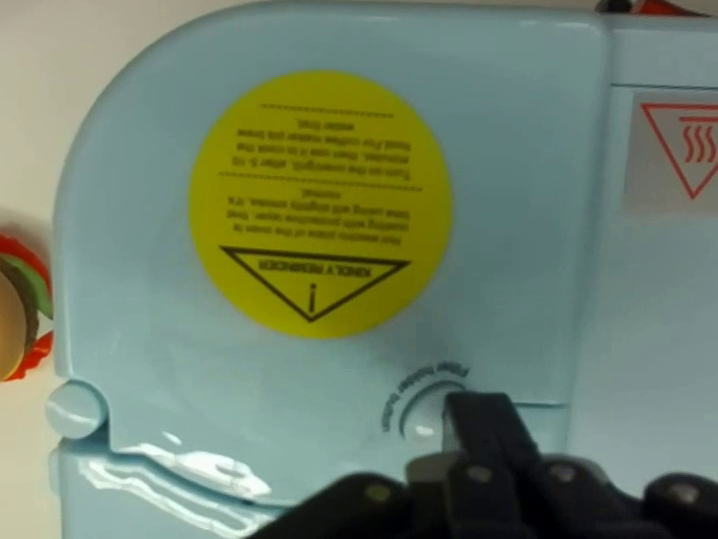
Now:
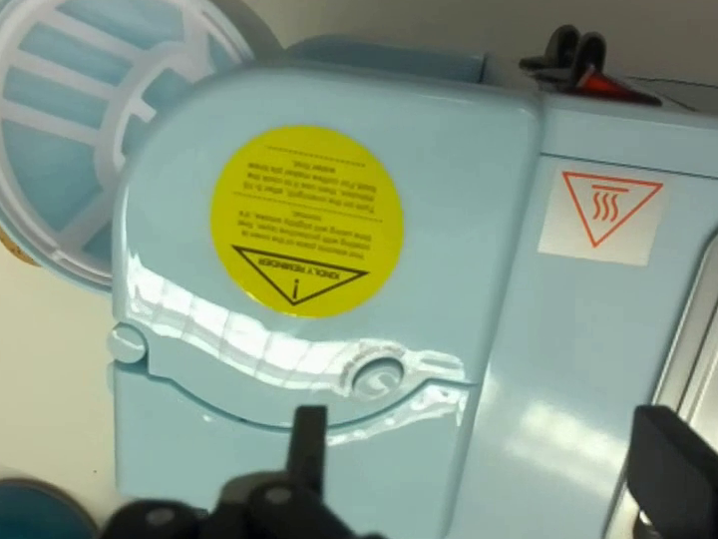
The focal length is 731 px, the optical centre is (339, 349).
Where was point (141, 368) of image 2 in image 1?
[98, 445]
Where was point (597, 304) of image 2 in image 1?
[705, 276]
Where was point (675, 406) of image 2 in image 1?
out of view
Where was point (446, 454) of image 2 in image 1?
hidden
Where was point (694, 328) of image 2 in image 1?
out of view
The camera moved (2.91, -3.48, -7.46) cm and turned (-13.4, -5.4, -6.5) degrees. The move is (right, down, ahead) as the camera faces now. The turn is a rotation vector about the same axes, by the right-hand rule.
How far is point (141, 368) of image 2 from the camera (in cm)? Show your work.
In image 1: (98, 445)
Lens distortion: small
Corrected for the turn = (98, 445) rotated by (13.4, 5.4, 6.5) degrees = (173, 250)
Parallax in y = 250 - 368 = -118 px
Pixels from centre = 250 - 349 = -99 px
Depth = (focal length * move down - pixels from centre * move ahead) / parallax = (731 * (-3.48) - (-99) * (-7.46)) / (-118) = (-2543.88 - 738.54) / (-118) = -3282.42 / (-118) = 27.8 cm
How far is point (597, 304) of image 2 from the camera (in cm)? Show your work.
In image 1: (705, 276)
Lens distortion: small
Corrected for the turn = (705, 276) rotated by (13.4, 5.4, 6.5) degrees = (833, 139)
Parallax in x = 833 - 597 = 236 px
Pixels from centre = 833 - 339 = 494 px
Depth = (focal length * move right - pixels from centre * move ahead) / parallax = (731 * 2.91 - 494 * (-7.46)) / 236 = (2127.21 - (-3685.24)) / 236 = 5812.45 / 236 = 24.6 cm
